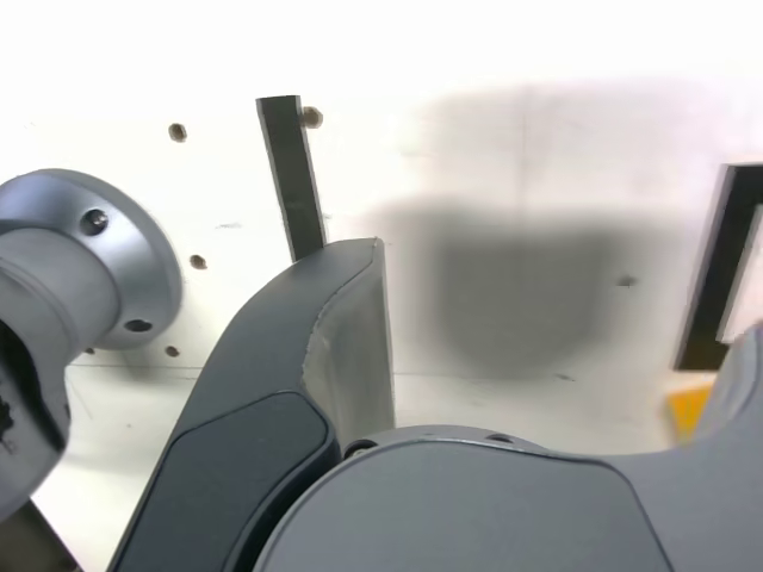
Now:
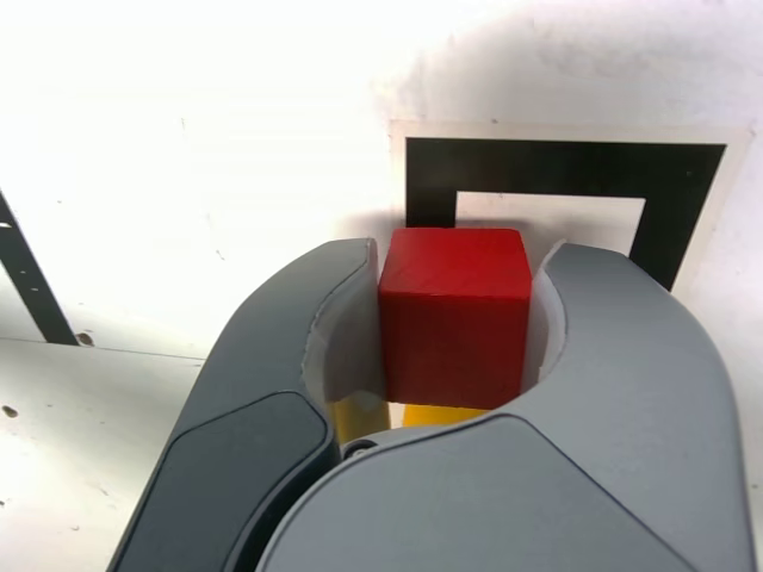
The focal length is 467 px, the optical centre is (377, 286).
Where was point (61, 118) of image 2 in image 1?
[408, 171]
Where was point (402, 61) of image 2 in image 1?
[741, 105]
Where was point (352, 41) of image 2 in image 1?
[699, 92]
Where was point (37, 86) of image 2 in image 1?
[395, 147]
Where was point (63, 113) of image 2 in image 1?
[411, 167]
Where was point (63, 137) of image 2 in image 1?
[404, 187]
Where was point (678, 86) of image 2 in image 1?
out of view
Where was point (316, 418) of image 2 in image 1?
on the gripper
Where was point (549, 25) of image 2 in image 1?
out of view
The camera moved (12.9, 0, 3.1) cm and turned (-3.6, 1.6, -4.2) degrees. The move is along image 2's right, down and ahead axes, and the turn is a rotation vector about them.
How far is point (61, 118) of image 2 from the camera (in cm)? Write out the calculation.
Same point in image 1: (408, 171)
Lens distortion: small
Corrected for the turn = (408, 171) rotated by (3.6, -1.6, 4.2) degrees = (405, 142)
Parallax in x = 405 - 61 = 344 px
Pixels from centre = 405 - 377 = 28 px
Depth = (focal length × move right - pixels from centre × move ahead) / parallax = (467 × 12.9 - 28 × 3.1) / 344 = (6024.3 - 86.8) / 344 = 5937.5 / 344 = 17.3 cm
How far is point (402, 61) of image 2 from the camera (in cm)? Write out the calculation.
Same point in image 1: (741, 105)
Lens distortion: small
Corrected for the turn = (741, 105) rotated by (3.6, -1.6, 4.2) degrees = (742, 102)
Parallax in x = 742 - 402 = 340 px
Pixels from centre = 742 - 377 = 365 px
Depth = (focal length × move right - pixels from centre × move ahead) / parallax = (467 × 12.9 - 365 × 3.1) / 340 = (6024.3 - 1131.5) / 340 = 4892.8 / 340 = 14.4 cm
